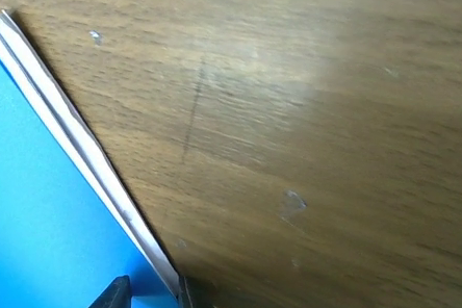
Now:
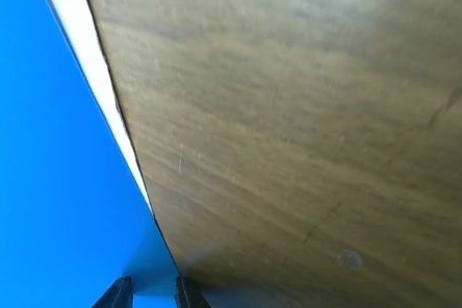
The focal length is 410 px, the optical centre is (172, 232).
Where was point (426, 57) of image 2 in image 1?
[169, 132]
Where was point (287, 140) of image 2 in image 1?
[135, 178]
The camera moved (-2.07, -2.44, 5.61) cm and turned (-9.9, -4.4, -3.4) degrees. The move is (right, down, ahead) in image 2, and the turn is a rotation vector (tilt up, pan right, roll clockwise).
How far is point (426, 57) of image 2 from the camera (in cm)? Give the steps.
Same point in image 1: (169, 132)
Lens distortion: small
Corrected for the turn = (169, 132) rotated by (9.9, 4.4, 3.4) degrees = (210, 53)
Shift in x = 210 - 426 = -216 px
Pixels from centre = 210 - 172 = 38 px
Depth = (focal length * move right - pixels from centre * move ahead) / shift = (410 * (-2.07) - 38 * 5.61) / (-216) = (-848.7 - 213.18) / (-216) = -1061.88 / (-216) = 4.9 cm
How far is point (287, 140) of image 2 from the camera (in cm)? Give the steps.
Same point in image 1: (135, 178)
Lens distortion: small
Corrected for the turn = (135, 178) rotated by (9.9, 4.4, 3.4) degrees = (171, 103)
Shift in x = 171 - 287 = -116 px
Pixels from centre = 171 - 172 = -1 px
Depth = (focal length * move right - pixels from centre * move ahead) / shift = (410 * (-2.07) - (-1) * 5.61) / (-116) = (-848.7 - (-5.61)) / (-116) = -843.09 / (-116) = 7.3 cm
